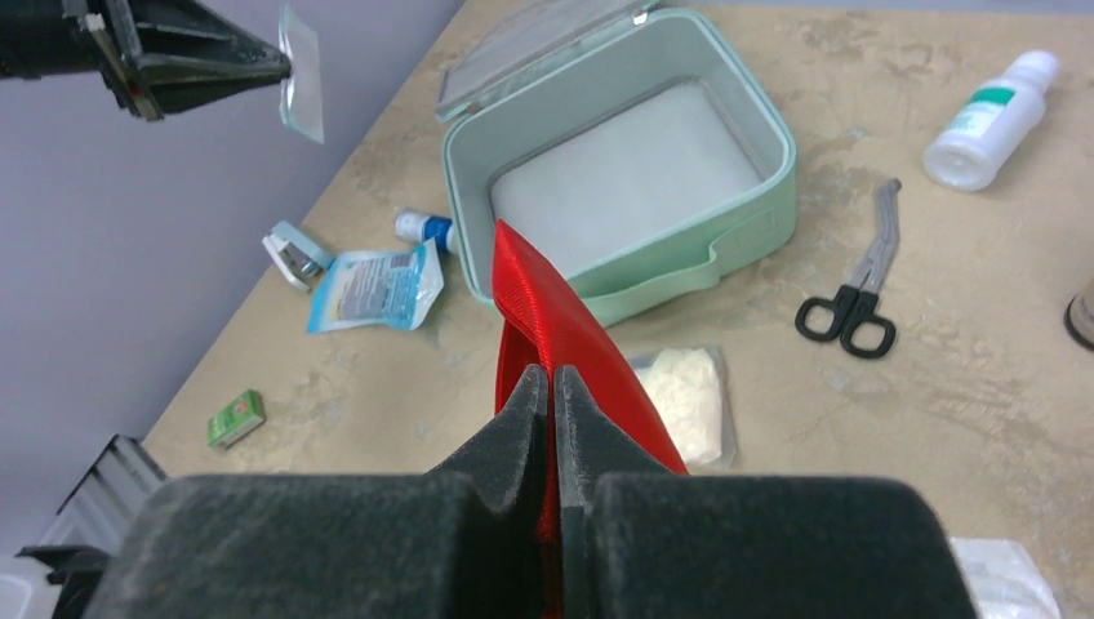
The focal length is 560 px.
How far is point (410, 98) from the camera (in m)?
0.719
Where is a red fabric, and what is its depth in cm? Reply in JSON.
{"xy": [552, 334], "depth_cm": 16.3}
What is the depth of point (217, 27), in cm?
33.9
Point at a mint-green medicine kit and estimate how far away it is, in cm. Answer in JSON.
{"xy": [621, 142], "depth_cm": 53.4}
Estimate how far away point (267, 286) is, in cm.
65.9
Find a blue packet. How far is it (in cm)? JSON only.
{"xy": [381, 286], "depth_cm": 55.8}
